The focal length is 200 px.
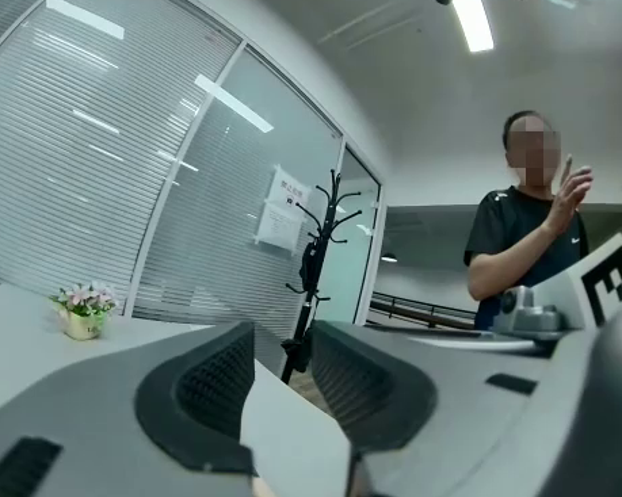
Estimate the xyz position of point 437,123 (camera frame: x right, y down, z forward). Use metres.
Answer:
(1.649, -1.502, 2.115)

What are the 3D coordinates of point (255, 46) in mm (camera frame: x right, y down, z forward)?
(-309, -1243, 863)

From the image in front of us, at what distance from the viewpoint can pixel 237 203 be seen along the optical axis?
39.04 inches

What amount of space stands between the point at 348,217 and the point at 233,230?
0.618 meters

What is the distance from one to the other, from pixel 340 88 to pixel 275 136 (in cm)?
104.1

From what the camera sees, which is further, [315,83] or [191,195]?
[315,83]

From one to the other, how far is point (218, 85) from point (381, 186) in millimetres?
1979

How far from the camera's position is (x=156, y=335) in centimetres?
62.8

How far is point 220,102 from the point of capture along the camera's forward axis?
2.681ft

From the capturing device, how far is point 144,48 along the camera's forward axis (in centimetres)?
46.6

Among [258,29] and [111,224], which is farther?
[258,29]

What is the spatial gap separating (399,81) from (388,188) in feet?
4.647

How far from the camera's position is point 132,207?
62.3 centimetres

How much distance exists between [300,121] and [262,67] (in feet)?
1.467

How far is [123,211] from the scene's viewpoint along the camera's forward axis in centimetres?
60.2

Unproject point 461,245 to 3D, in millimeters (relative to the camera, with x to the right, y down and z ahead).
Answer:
(3477, 30, 4281)

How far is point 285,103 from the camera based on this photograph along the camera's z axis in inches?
44.56

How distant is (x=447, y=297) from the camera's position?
421.6 cm

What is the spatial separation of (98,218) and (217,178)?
563 millimetres

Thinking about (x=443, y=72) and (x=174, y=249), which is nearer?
(x=174, y=249)

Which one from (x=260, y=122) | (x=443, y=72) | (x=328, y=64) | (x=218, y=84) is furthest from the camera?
(x=443, y=72)

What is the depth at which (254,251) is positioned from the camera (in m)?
1.103

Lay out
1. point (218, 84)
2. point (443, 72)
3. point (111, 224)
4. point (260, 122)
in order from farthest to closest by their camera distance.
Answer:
point (443, 72) → point (260, 122) → point (218, 84) → point (111, 224)
